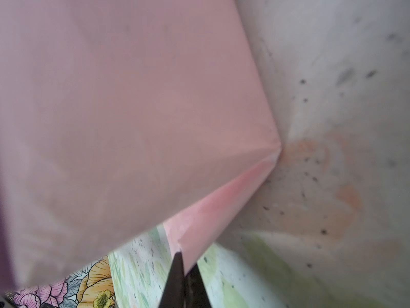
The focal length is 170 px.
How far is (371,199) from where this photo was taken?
5.3cm

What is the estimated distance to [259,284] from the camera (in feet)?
0.272

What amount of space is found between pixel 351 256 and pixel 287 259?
2.1cm

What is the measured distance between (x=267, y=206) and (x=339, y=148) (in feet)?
0.107

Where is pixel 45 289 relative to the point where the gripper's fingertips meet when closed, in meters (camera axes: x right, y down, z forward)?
(-0.482, 0.334, 0.363)

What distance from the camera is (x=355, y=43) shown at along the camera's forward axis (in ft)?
0.169

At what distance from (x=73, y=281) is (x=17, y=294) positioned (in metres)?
0.140

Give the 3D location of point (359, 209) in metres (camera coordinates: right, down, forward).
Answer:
(0.044, 0.015, 0.055)

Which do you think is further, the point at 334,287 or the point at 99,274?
the point at 99,274

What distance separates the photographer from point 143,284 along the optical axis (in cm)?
24.4

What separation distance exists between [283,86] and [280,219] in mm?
47

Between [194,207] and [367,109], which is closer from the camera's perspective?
[367,109]

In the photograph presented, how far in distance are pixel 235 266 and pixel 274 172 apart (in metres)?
0.056

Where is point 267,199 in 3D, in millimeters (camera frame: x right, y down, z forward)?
(26, 18, 75)

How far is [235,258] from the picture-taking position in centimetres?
9.2

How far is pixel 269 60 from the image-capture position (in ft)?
0.217

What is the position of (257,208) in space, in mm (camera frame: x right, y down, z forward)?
(23, 23, 79)

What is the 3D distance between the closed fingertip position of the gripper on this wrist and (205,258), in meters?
0.028

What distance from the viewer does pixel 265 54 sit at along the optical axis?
0.067 m

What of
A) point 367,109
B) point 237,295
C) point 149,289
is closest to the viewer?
point 367,109

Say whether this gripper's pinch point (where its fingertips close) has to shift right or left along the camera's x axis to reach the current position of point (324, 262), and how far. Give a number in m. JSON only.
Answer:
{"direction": "right", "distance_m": 0.053}

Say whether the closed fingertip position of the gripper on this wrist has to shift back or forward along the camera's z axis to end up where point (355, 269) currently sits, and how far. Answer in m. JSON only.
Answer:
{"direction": "back", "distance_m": 0.034}

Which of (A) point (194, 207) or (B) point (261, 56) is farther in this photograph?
(A) point (194, 207)

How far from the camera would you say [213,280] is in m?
0.109

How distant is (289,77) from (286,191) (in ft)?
0.125

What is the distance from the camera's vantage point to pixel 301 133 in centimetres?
6.2

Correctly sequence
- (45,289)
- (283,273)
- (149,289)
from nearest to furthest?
(283,273), (149,289), (45,289)
